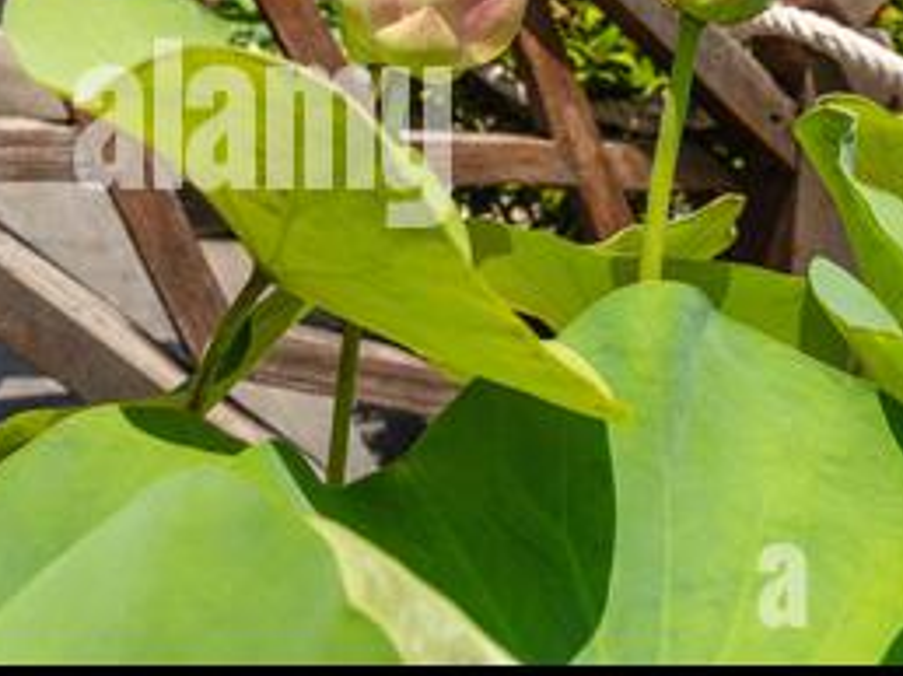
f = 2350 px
### closest to cam between the veined leaf seen at (103, 562) and the white rope seen at (845, 54)? Format: JSON
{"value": "veined leaf"}

### the spot at (134, 22) vs the wooden plank seen at (467, 155), which is further away
Format: JSON
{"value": "wooden plank seen at (467, 155)"}

### What's the spatial distance between the green stalk seen at (670, 148) and the wooden plank seen at (467, 155)? I need it in feet. Format: JSON
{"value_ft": 3.5}

### Does the camera see the spot at (190, 520) from a shorter distance than the green stalk seen at (670, 148)? Format: JSON
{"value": true}

### What's the depth of the spot at (838, 548) in this frame? I need it in feet. Format: JSON
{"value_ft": 4.0}

### Give me the range from the camera to the spot at (848, 453). I need it in feet. Format: JSON
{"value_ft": 4.1}

